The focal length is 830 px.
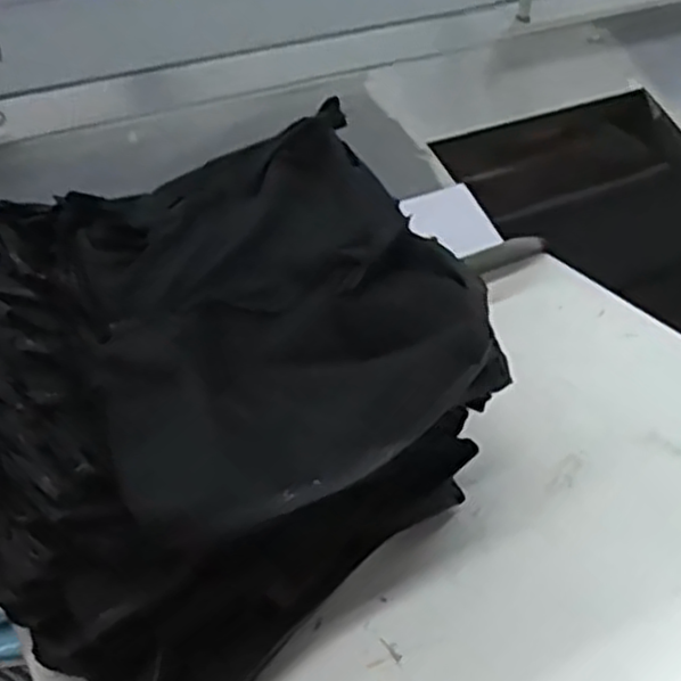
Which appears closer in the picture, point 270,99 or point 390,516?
point 390,516

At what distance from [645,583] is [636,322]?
29.2cm

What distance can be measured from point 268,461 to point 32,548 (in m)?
0.14

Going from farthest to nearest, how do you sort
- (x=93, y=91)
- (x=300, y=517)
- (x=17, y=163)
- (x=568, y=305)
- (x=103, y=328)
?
(x=93, y=91) > (x=17, y=163) > (x=568, y=305) > (x=103, y=328) > (x=300, y=517)

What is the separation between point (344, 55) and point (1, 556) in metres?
0.87

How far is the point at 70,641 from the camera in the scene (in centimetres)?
40.8

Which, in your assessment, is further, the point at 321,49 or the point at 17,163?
the point at 321,49

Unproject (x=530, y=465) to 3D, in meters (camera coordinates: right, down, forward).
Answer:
(0.126, 0.083, 0.544)

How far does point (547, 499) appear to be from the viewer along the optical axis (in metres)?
0.52

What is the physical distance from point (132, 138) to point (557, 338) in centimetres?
49.3

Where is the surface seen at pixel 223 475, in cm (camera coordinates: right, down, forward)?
(-5.7, 6.7, 40.8)

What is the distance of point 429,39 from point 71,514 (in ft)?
3.05

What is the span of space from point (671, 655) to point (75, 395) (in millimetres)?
351

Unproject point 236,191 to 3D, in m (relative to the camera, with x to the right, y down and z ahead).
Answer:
(-0.071, -0.101, 0.584)

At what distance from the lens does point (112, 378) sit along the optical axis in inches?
17.31

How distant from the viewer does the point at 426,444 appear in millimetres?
446

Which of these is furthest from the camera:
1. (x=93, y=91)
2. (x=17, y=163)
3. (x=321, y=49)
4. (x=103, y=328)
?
(x=321, y=49)

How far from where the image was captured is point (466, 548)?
0.49 m

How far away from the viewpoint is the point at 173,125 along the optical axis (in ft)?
3.05

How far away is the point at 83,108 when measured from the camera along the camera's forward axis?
970 millimetres

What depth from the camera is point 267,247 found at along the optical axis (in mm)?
551

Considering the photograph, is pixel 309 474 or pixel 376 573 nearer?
pixel 309 474

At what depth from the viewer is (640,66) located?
3.842 ft
